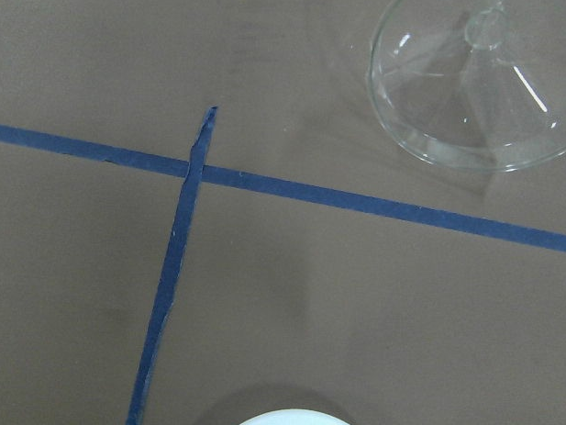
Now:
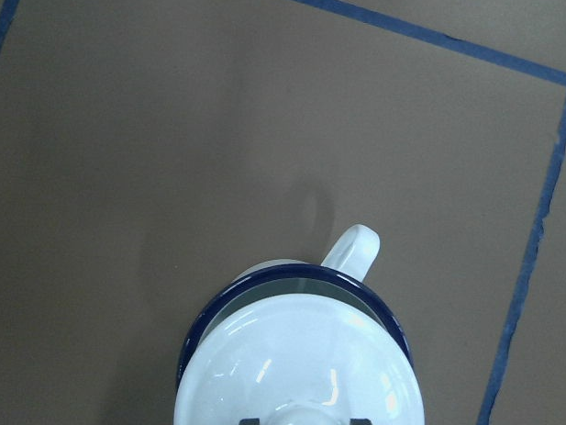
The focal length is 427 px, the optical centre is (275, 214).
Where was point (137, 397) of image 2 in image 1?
out of view
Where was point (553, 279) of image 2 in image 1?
out of view
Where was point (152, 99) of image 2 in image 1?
[364, 398]
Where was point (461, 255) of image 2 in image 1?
out of view
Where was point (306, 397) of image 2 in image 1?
out of view
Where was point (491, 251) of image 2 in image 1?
out of view
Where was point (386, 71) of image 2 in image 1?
out of view
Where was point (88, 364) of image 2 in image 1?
out of view
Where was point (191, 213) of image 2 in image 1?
out of view
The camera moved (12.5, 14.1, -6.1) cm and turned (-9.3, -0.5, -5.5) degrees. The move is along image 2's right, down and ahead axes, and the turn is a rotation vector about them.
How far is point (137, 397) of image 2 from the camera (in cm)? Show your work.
In image 1: out of view, so can't triangulate
Depth ~ 29.0 cm
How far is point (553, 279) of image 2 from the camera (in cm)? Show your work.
In image 1: out of view, so can't triangulate
Depth ~ 30.3 cm
